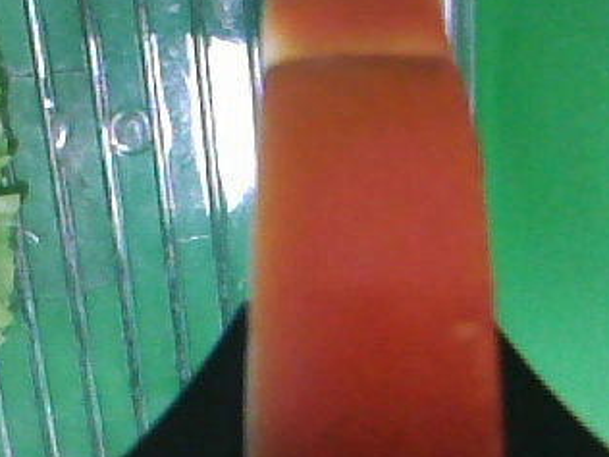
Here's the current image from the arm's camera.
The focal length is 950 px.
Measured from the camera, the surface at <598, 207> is 205 mm away.
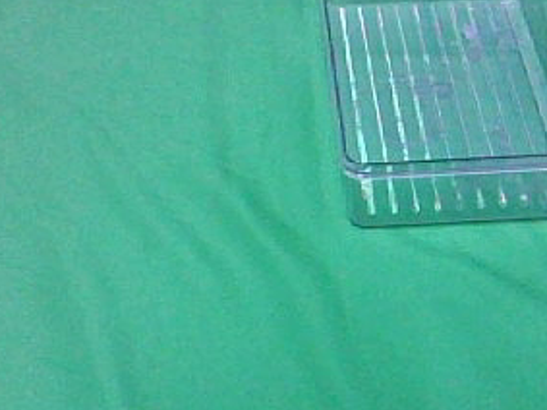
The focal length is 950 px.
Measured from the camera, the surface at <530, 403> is 400 mm away.
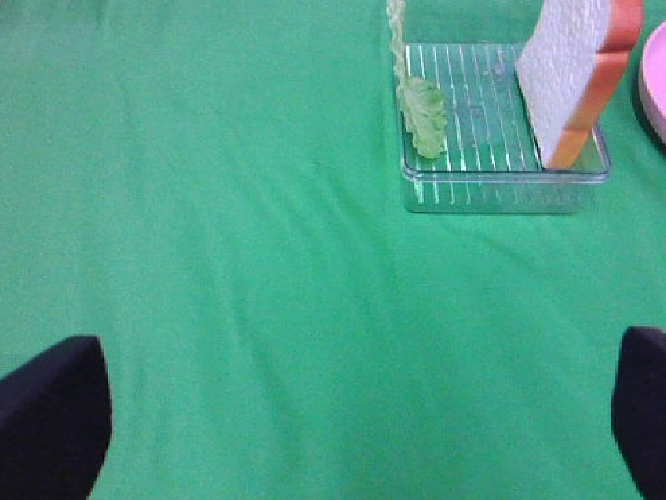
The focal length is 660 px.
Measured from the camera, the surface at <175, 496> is 360 mm away.
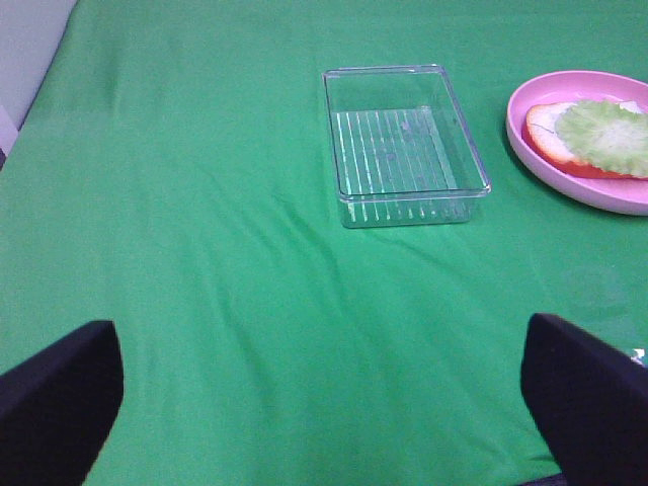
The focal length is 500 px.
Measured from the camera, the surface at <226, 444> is 343 mm away.
